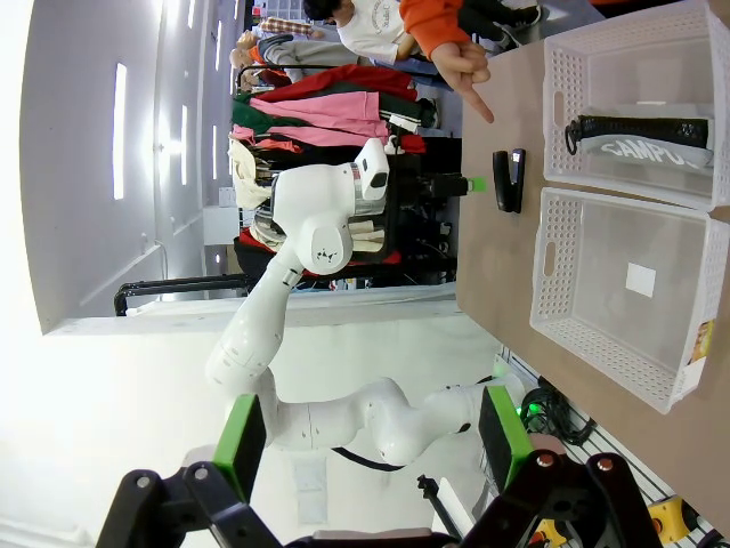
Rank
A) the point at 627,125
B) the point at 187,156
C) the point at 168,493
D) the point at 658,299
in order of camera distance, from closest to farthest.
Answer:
the point at 168,493 < the point at 627,125 < the point at 658,299 < the point at 187,156

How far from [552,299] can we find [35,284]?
2.20m

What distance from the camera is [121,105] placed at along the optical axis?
8.369ft

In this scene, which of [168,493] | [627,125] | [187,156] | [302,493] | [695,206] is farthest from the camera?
[187,156]

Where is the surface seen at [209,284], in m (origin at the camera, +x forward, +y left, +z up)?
(2.098, 0.839, -0.029)

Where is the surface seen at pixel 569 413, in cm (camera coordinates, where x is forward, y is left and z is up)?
(80.0, -44.4, -29.4)

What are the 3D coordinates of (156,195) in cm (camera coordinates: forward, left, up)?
(367.5, 207.6, 82.4)

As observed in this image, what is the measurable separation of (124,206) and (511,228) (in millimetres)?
3074

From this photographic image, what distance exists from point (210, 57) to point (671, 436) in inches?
249.55

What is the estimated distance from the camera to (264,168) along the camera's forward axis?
1.84 meters

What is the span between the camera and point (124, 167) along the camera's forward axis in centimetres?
280.1

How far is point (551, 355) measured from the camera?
2.176 feet

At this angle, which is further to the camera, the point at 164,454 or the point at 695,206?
the point at 164,454

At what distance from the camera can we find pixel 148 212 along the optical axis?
11.456 feet

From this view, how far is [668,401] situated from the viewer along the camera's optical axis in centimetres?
33.8

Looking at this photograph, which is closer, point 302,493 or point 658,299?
point 658,299

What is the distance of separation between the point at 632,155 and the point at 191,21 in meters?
5.37

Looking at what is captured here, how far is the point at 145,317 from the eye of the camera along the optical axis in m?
2.01

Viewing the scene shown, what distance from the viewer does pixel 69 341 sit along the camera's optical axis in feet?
5.54

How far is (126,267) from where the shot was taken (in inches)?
114.79

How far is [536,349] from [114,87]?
3129mm

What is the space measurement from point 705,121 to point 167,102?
4.52 meters

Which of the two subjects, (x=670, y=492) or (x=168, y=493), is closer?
(x=168, y=493)
